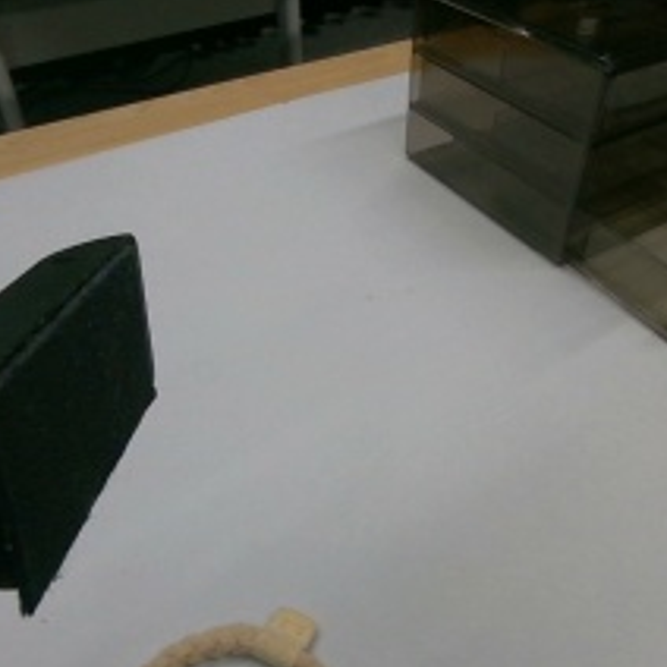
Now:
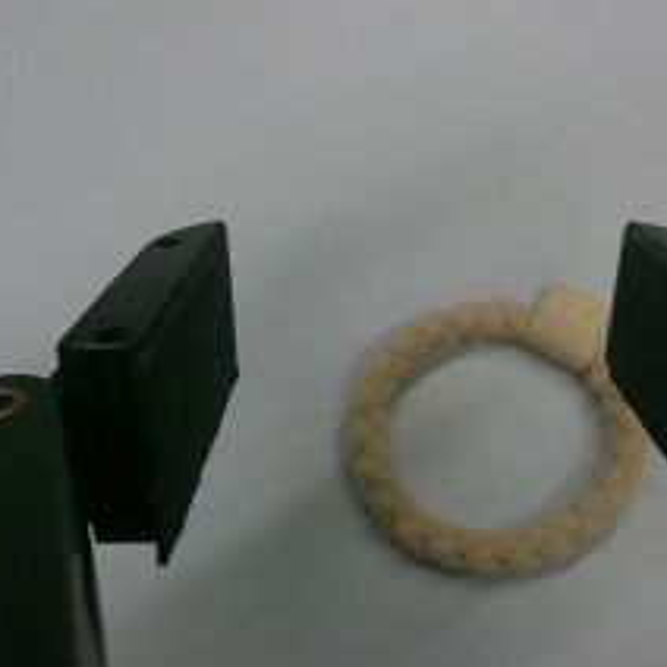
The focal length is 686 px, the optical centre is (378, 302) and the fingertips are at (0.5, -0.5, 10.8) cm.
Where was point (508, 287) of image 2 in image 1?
[243, 614]
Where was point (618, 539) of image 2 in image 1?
out of view
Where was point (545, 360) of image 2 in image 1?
[267, 666]
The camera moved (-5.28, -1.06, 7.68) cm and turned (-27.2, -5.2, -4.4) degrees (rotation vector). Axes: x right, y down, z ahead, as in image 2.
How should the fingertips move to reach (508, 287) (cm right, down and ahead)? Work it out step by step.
In image 1: (243, 614)
Lens distortion: small
Without the rotation = (243, 614) rotated by (27.2, 5.2, 4.4) degrees = (307, 260)
Shift in x = 307 − 508 = -201 px
Pixels from centre = 307 − 378 = -71 px
Depth = (focal length × move right − pixels from centre × move ahead) ÷ shift = (686 × (-5.28) − (-71) × 7.68) ÷ (-201) = (-3622.08 − (-545.28)) ÷ (-201) = -3076.8 ÷ (-201) = 15.3 cm
Right of the camera = (x − centre x) × depth ÷ focal length = (508 − 378) × 15.3 ÷ 686 = 2.9 cm
Down from the camera = (y − centre y) × depth ÷ focal length = (287 − 302) × 15.3 ÷ 686 = -0.3 cm
Offset = (right, down, depth) − fingertips = (2.9, -0.3, 15.3) − (0.5, -0.5, 10.8) = (2.4, 0.2, 4.5) cm
Would closing now pinch that exact spot? no
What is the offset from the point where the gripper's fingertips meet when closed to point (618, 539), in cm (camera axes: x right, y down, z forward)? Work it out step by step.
In image 1: out of view, so can't triangulate
Depth ≈ 13.5 cm
Right of the camera = (x − centre x) × depth ÷ focal length = (618 − 378) × 13.5 ÷ 686 = 4.7 cm
Down from the camera = (y − centre y) × depth ÷ focal length = (539 − 302) × 13.5 ÷ 686 = 4.7 cm
Offset = (right, down, depth) − fingertips = (4.7, 4.7, 13.5) − (0.5, -0.5, 10.8) = (4.2, 5.2, 2.7) cm
Would closing now pinch that exact spot? no
